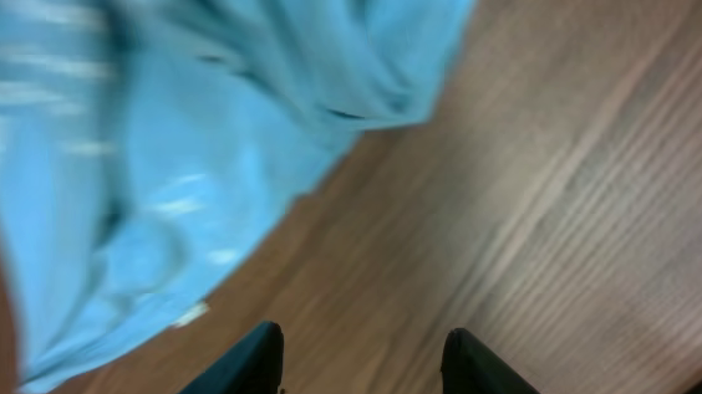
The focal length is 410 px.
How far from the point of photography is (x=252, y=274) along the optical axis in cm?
27.5

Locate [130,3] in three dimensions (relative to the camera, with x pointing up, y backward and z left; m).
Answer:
(0.098, -0.208, 0.112)

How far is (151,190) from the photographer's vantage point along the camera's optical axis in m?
0.233

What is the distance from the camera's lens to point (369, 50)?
0.675 feet

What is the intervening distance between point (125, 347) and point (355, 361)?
16.8 centimetres

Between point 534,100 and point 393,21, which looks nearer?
point 393,21

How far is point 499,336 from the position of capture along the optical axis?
0.918ft

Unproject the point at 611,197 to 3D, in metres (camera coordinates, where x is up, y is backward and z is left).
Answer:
(0.000, -0.241, -0.161)

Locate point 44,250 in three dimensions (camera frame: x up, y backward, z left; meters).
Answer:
(-0.033, -0.255, 0.190)

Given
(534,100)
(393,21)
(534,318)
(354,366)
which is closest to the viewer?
(393,21)

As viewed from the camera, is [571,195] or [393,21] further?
[571,195]

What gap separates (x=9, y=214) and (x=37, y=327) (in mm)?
97

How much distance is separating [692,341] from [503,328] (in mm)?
134

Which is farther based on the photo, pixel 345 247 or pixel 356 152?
pixel 345 247

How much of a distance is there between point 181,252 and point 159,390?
141 mm

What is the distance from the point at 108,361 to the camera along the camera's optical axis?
0.306 metres

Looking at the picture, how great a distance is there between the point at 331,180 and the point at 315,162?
0.056 ft

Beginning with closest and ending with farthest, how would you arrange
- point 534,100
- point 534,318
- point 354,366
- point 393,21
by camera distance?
point 393,21 < point 534,100 < point 534,318 < point 354,366

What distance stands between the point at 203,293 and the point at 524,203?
0.219 m

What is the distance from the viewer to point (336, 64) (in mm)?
205

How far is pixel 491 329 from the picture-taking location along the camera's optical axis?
27.9cm

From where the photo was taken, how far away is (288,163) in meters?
0.231

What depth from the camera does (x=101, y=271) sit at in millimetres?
255
